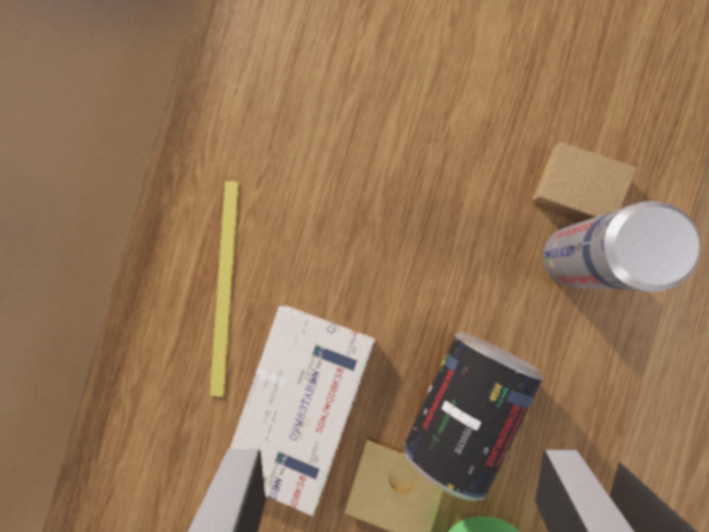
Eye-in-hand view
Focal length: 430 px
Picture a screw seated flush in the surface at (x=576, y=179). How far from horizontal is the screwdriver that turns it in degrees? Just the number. 90
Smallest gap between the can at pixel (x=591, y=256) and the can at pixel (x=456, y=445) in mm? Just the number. 74
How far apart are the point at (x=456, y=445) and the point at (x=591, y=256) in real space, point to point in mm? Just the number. 164
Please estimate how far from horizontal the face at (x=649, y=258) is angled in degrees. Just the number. 0
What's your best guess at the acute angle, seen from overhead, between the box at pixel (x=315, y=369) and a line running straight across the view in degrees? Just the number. 71
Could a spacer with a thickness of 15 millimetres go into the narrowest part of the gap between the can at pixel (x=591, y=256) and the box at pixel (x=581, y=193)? No.
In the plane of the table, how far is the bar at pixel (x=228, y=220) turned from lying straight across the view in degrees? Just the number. 86
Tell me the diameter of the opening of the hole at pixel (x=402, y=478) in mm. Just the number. 26
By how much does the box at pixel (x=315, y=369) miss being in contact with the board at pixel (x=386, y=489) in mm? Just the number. 23
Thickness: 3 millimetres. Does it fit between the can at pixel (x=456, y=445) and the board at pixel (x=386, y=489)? Yes.
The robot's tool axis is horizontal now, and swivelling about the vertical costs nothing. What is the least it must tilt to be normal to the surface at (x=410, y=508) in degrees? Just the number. 90
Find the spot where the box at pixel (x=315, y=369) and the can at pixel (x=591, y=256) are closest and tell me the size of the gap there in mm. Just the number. 165
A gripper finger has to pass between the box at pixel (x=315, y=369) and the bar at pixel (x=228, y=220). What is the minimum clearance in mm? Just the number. 29
